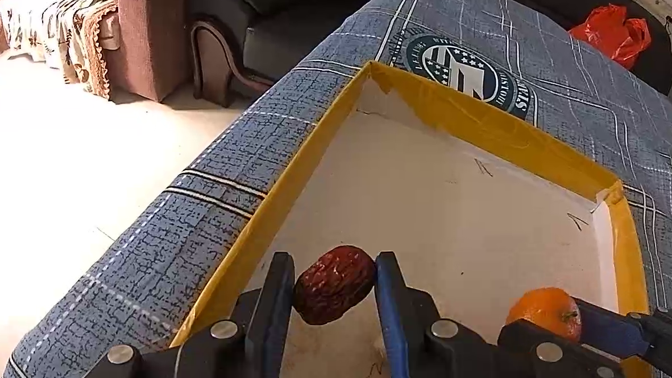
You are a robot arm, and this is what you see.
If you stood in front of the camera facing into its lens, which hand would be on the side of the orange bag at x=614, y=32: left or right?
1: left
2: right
1

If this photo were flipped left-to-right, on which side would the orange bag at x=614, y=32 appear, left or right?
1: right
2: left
2

